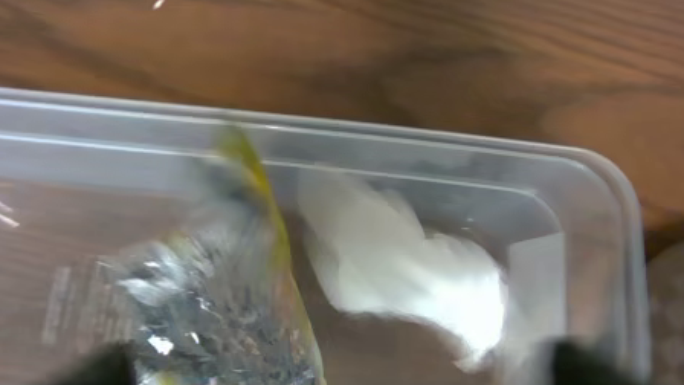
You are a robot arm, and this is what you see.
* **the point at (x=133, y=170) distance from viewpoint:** 220 millimetres.
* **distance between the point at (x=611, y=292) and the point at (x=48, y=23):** 294 millimetres.
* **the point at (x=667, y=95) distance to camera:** 264 millimetres.
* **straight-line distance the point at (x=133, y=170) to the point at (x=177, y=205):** 30 millimetres.
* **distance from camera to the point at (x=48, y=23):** 266 millimetres.
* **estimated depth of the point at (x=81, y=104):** 150 millimetres.
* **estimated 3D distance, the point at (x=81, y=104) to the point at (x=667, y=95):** 280 millimetres.
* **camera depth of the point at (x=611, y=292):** 145 millimetres.
